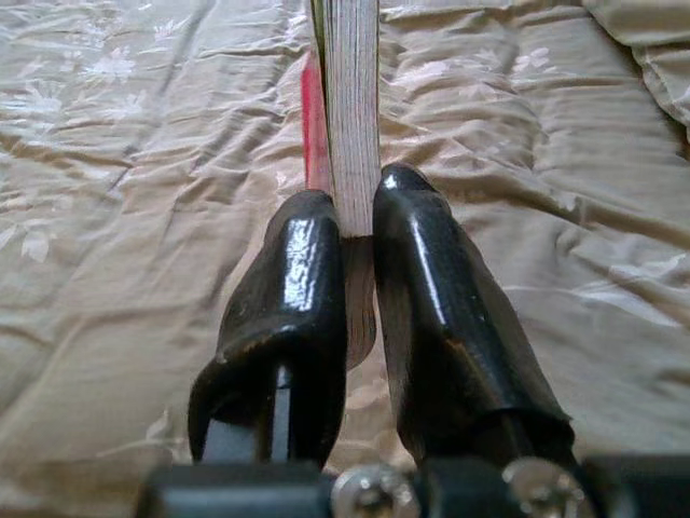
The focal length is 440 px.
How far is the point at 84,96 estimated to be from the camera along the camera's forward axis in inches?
21.70

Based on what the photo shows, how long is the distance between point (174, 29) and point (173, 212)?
37.0cm

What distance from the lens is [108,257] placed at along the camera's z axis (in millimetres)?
389

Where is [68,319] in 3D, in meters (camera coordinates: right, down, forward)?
(-0.222, 0.053, 0.354)

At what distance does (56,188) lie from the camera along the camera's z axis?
1.479 feet

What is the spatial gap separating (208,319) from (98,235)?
153mm

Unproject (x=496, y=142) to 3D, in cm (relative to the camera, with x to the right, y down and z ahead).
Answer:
(15.4, -11.1, 43.0)

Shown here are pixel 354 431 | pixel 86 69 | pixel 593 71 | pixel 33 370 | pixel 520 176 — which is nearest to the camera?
pixel 354 431

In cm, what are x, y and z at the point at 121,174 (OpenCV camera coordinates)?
(-23.0, -8.5, 45.5)

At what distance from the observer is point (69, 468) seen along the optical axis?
297 mm

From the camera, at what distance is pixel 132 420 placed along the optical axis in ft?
1.004

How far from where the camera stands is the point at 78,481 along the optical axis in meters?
0.295

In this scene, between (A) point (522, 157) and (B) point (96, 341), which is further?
(A) point (522, 157)

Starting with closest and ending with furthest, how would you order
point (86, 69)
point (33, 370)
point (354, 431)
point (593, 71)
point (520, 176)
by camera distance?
point (354, 431) < point (33, 370) < point (520, 176) < point (593, 71) < point (86, 69)

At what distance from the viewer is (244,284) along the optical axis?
74mm

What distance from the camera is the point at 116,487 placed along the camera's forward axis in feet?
0.957

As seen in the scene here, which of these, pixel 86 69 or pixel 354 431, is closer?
pixel 354 431

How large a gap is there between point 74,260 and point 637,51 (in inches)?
23.61

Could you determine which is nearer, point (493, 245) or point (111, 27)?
point (493, 245)

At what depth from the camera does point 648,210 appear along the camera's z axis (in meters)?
0.356

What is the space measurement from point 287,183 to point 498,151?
8.20 inches

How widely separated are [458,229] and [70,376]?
0.352 meters

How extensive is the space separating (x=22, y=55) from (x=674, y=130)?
82.0 cm
